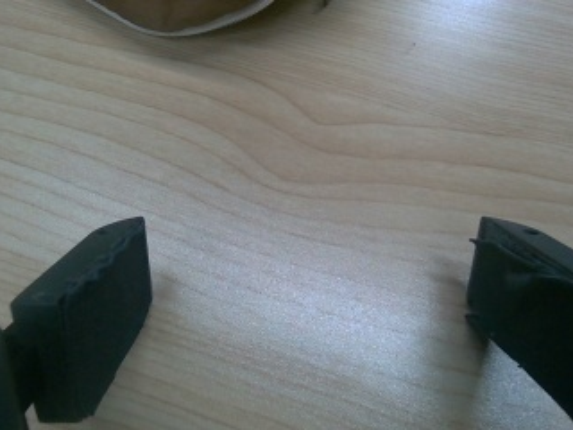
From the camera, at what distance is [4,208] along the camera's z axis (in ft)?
0.37

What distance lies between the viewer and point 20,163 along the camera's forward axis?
0.12 metres

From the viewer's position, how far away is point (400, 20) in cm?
15.4

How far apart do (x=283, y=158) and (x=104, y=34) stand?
0.298 ft

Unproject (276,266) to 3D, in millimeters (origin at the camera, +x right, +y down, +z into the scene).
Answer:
(-3, 14, 108)

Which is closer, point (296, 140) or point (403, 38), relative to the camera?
point (296, 140)

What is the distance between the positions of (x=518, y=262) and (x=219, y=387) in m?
0.07

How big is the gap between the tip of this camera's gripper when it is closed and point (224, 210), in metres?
0.03

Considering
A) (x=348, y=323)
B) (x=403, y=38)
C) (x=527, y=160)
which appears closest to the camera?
(x=348, y=323)

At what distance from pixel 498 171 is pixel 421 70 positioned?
0.05m

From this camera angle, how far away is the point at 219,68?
0.460ft

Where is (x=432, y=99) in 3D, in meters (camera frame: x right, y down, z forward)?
(0.051, -0.040, 0.136)

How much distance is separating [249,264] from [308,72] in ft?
0.25

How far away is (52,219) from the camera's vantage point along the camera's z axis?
0.369 feet

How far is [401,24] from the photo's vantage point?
15.3 cm

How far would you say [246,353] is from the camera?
9.8 centimetres

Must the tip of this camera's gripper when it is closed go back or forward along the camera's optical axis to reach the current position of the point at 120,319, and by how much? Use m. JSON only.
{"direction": "back", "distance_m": 0.038}

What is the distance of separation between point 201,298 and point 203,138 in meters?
0.05

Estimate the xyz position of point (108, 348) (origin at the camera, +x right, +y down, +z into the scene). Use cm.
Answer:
(-3.3, 2.4, 7.0)

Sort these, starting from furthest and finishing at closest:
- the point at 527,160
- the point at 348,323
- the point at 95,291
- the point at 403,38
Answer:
the point at 403,38 → the point at 527,160 → the point at 348,323 → the point at 95,291

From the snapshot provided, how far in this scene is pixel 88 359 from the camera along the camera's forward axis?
6.4 centimetres

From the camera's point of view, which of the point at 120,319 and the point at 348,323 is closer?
the point at 120,319

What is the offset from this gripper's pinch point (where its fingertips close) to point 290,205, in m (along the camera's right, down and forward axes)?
(-0.004, -0.009, 0.004)

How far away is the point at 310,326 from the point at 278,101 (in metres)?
0.08

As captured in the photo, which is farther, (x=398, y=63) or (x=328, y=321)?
(x=398, y=63)

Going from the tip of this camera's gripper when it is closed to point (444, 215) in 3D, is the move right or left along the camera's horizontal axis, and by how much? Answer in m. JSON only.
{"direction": "right", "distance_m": 0.042}

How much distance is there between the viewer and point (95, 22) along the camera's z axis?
5.98 inches
